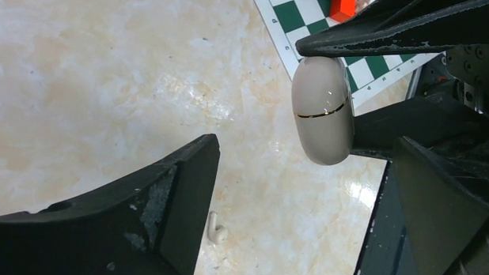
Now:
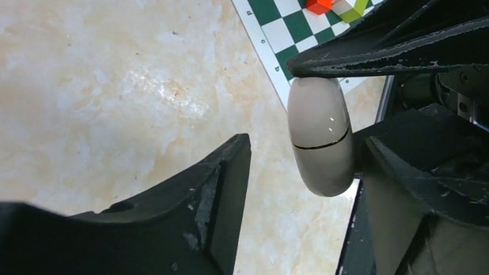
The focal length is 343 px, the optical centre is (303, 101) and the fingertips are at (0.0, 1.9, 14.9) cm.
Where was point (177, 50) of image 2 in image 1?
[207, 55]
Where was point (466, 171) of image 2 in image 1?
[459, 151]
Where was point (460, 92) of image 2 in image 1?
[465, 81]
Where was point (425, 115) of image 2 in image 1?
[429, 102]
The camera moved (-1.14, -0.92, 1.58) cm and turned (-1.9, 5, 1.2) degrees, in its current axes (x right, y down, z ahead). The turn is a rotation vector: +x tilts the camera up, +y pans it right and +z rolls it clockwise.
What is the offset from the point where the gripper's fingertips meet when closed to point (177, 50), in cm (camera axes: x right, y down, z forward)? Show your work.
In image 1: (207, 55)
Lens distortion: small
With the camera's turn undone = (207, 55) rotated by (1.9, -5, -1.2) degrees = (172, 44)
Disparity in y = 44 - 50 = -6 px, too small to triangulate
Depth ≈ 34.9 cm
Right of the camera = (x - centre x) × depth / focal length = (177 - 303) × 34.9 / 343 = -12.8 cm
Down from the camera = (y - centre y) × depth / focal length = (50 - 101) × 34.9 / 343 = -5.2 cm
From the fingertips = (right, down, depth) - fingertips = (-12.8, -5.2, 34.9) - (0.0, 1.9, 14.9) = (-12.8, -7.1, 20.0) cm
Would closing now pinch that exact spot? no
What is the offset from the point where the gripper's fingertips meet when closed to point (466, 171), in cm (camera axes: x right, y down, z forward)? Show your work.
In image 1: (459, 151)
Lens distortion: small
With the camera's turn undone = (459, 151) rotated by (1.9, -5, -1.2) degrees = (424, 135)
Disparity in x = 424 - 466 = -42 px
Pixels from centre = 424 - 303 = 121 px
Depth = (focal length × move right - pixels from centre × move ahead) / disparity = (343 × (-1.14) - 121 × 1.58) / (-42) = (-391.02 - 191.18) / (-42) = -582.2 / (-42) = 13.9 cm
Right of the camera = (x - centre x) × depth / focal length = (466 - 303) × 13.9 / 343 = 6.6 cm
Down from the camera = (y - centre y) × depth / focal length = (171 - 101) × 13.9 / 343 = 2.8 cm
From the fingertips = (right, down, depth) - fingertips = (6.6, 2.8, 13.9) - (0.0, 1.9, 14.9) = (6.6, 0.9, -1.0) cm
Would closing now pinch that exact spot? no
